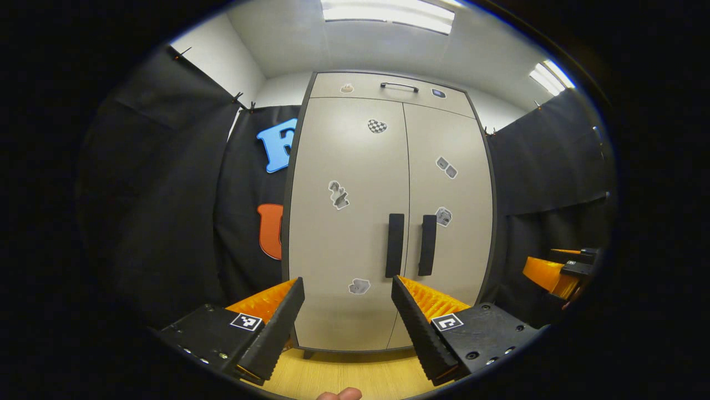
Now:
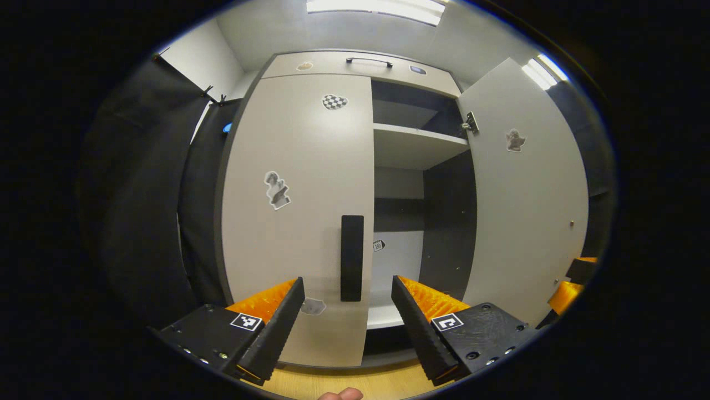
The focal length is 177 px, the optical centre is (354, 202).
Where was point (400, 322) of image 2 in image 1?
hidden
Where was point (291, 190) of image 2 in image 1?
[349, 195]
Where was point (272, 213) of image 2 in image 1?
[335, 212]
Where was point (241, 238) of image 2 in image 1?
[306, 232]
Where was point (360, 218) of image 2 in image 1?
[402, 215]
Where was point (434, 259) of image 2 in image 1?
hidden
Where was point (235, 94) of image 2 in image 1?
[263, 101]
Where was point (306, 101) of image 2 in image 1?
[355, 124]
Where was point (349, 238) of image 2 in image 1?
[394, 232]
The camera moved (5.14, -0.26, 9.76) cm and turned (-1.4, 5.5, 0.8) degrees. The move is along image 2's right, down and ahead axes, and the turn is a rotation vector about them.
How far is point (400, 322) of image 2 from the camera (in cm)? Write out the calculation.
Match in image 1: hidden, so can't triangulate
Depth by eye ≈ 29.6 cm
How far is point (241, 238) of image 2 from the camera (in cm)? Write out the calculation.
Match in image 1: (306, 232)
Lens distortion: too large to triangulate
Depth by eye ≈ 23.3 cm
